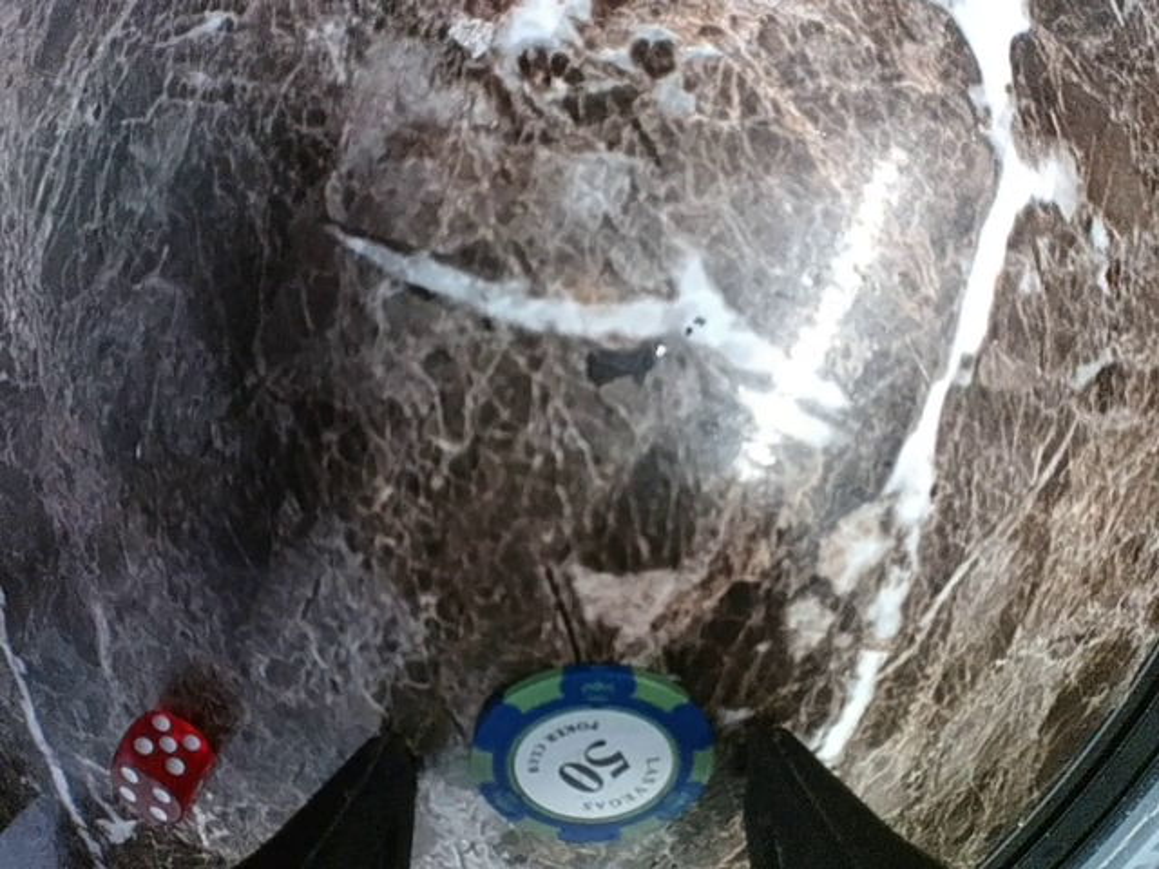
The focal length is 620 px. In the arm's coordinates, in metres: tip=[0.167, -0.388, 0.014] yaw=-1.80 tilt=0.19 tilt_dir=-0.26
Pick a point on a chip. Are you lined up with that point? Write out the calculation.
Chip: pixel (593, 752)
Going straight down, the gripper lands at: (579, 766)
Offset right in the image ≈ 0.002 m
Offset up in the image ≈ 0.006 m
Image right, in the arm's axes = (cos(yaw), sin(yaw)) = (cos(-1.80), sin(-1.80)) = (-0.227, -0.974)
Image up, in the arm's axes = (-sin(yaw), cos(yaw)) = (0.974, -0.227)
Move = offset right × image right + offset up × image up = 0.002 × (-0.227, -0.974) + 0.006 × (0.974, -0.227) = (0.005, -0.003) m
New position = tip + move = (0.167, -0.388) + (0.005, -0.003) = (0.172, -0.391) m
Length of the move = √(0.005² + (-0.003)²) = 0.006 m
Lined up (within 0.02 m)? 0.006 < 0.02, so yes
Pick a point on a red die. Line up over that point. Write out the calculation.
Red die: pixel (163, 761)
Going straight down, the gripper lands at: (579, 766)
Offset right in the image ≈ -0.072 m
Offset up in the image ≈ 0.002 m
Image right, in the arm's axes = (cos(yaw), sin(yaw)) = (cos(-1.80), sin(-1.80)) = (-0.227, -0.974)
Image up, in the arm's axes = (-sin(yaw), cos(yaw)) = (0.974, -0.227)
Move = offset right × image right + offset up × image up = -0.072 × (-0.227, -0.974) + 0.002 × (0.974, -0.227) = (0.018, 0.070) m
New position = tip + move = (0.167, -0.388) + (0.018, 0.070) = (0.185, -0.318) m
Length of the move = √(0.018² + 0.070²) = 0.072 m
Lined up already (within 0.02 m)? 0.072 ≥ 0.02, so no
